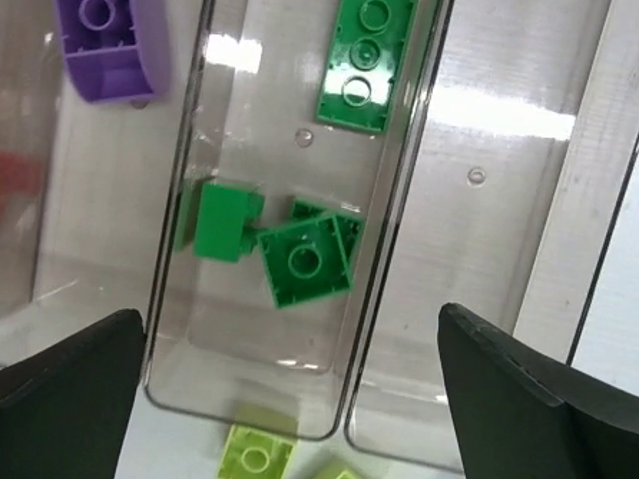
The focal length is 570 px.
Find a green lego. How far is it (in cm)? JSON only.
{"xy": [378, 5], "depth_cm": 24.0}
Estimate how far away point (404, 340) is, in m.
0.275
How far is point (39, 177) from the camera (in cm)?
26.5
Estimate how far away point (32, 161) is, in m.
0.260
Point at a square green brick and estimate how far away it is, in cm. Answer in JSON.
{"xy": [257, 456], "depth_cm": 27.1}
